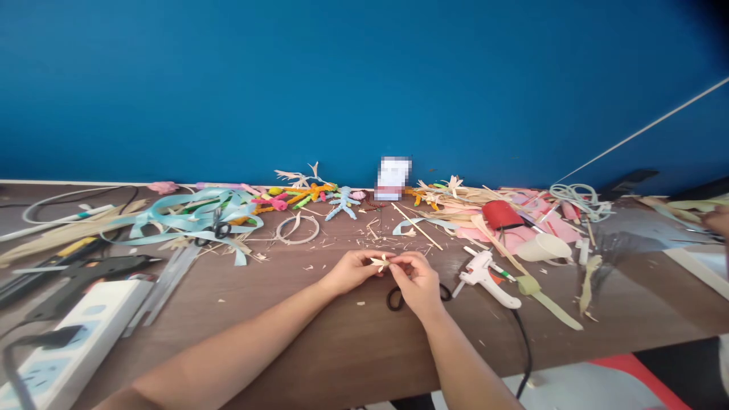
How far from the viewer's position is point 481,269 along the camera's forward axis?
1.210ft

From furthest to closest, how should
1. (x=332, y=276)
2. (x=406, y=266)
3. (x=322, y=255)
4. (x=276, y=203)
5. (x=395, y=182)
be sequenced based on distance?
(x=395, y=182), (x=276, y=203), (x=322, y=255), (x=406, y=266), (x=332, y=276)

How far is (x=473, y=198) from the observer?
0.525m

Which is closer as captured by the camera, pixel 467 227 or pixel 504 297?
pixel 504 297

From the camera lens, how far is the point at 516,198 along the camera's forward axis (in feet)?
1.907

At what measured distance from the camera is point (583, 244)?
0.490 meters

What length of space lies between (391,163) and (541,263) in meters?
0.473

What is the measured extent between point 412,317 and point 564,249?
373 millimetres

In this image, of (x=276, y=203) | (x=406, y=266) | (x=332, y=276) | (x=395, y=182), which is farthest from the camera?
(x=395, y=182)

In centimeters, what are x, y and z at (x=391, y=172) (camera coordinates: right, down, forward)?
(4.6, -10.0, 46.6)

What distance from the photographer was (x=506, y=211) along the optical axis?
1.492ft

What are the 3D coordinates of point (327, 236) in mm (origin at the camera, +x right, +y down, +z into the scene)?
(-100, 99, 402)

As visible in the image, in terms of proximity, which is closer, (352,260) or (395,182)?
(352,260)

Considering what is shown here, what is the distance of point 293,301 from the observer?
0.259 metres

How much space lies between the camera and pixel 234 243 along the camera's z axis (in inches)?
13.72

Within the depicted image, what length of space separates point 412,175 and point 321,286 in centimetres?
39.1

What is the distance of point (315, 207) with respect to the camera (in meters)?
0.458

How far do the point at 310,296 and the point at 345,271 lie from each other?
6.4cm

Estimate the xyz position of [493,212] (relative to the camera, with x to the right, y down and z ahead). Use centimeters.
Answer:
(30.3, 3.2, 46.5)

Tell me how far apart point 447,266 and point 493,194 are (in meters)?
0.325

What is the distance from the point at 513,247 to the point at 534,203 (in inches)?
9.49

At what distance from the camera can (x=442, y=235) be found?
0.449 m

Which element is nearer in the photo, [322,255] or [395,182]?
[322,255]
